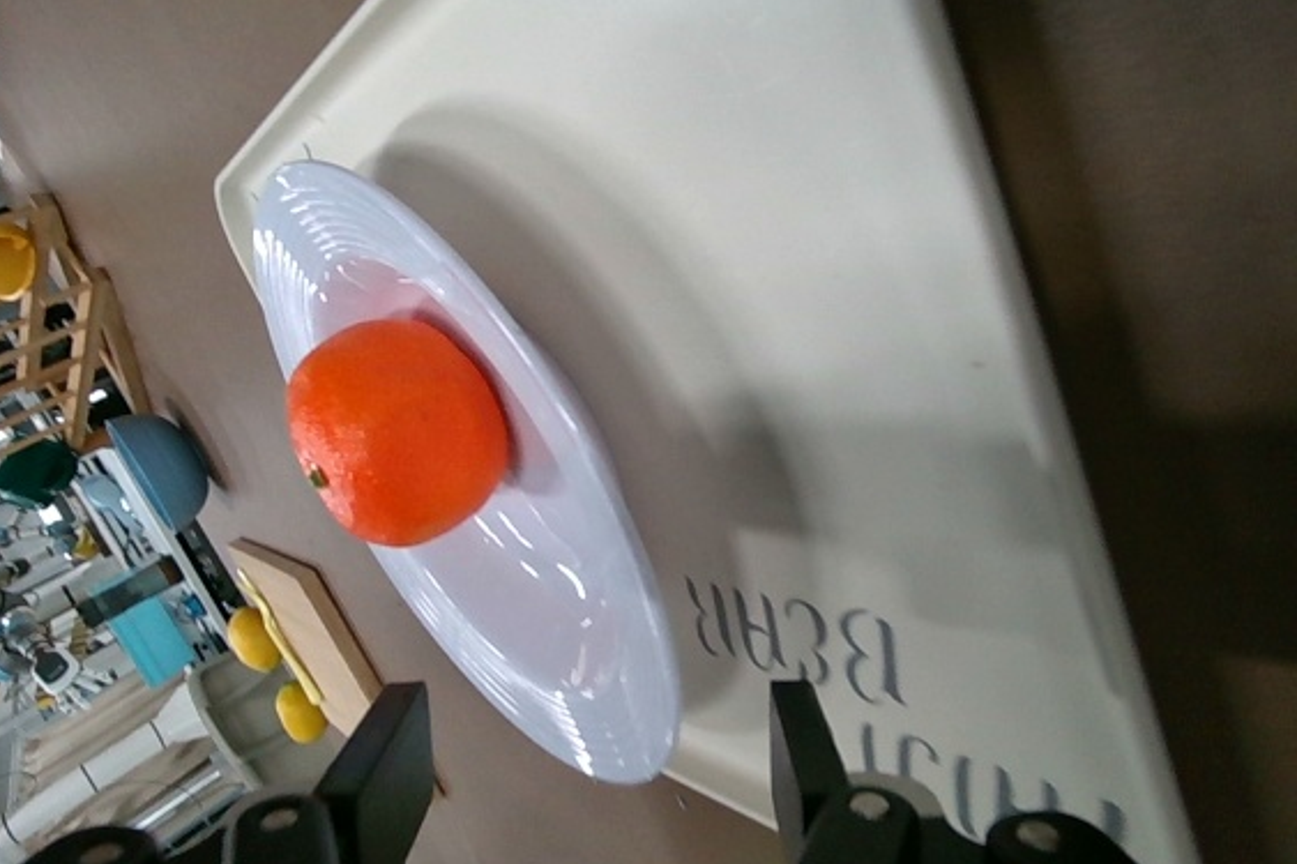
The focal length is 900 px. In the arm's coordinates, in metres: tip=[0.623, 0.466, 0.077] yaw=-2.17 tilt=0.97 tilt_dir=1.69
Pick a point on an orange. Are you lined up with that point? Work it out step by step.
Orange: at (399, 432)
Going straight down, the gripper lands at: (842, 515)
Gap right in the image ≈ -0.128 m
Gap up in the image ≈ -0.031 m (as if seen from straight overhead; perspective puts the point's pixel above the landing spot)
Image right, in the arm's axes = (cos(yaw), sin(yaw)) = (cos(-2.17), sin(-2.17)) = (-0.564, -0.826)
Image up, in the arm's axes = (-sin(yaw), cos(yaw)) = (0.826, -0.564)
Move = gap right × image right + gap up × image up = -0.128 × (-0.564, -0.826) + (-0.031) × (0.826, -0.564) = (0.047, 0.123) m
Goal = tip + move = (0.623, 0.466) + (0.047, 0.123) = (0.670, 0.589) m
Length of the move = √(0.047² + 0.123²) = 0.132 m
Lined up (within 0.02 m)? 0.132 ≥ 0.02, so no
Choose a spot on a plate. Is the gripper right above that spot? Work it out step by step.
Plate: at (537, 593)
Going straight down, the gripper lands at: (842, 515)
Gap right in the image ≈ -0.115 m
Gap up in the image ≈ -0.124 m
Image right, in the arm's axes = (cos(yaw), sin(yaw)) = (cos(-2.17), sin(-2.17)) = (-0.564, -0.826)
Image up, in the arm's axes = (-sin(yaw), cos(yaw)) = (0.826, -0.564)
Move = gap right × image right + gap up × image up = -0.115 × (-0.564, -0.826) + (-0.124) × (0.826, -0.564) = (-0.038, 0.165) m
Goal = tip + move = (0.623, 0.466) + (-0.038, 0.165) = (0.585, 0.631) m
Length of the move = √((-0.038)² + 0.165²) = 0.169 m
Lined up (within 0.02 m)? 0.169 ≥ 0.02, so no
